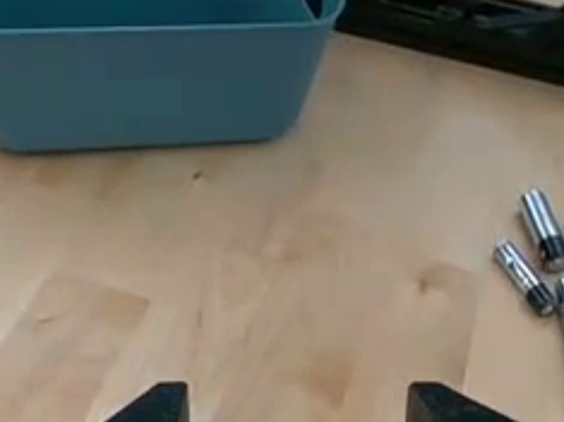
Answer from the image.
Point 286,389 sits 318 mm from the camera.
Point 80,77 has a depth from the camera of 379 mm.
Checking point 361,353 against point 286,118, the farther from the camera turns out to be point 286,118.
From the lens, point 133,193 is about 402 mm away.
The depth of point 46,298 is 339 mm.
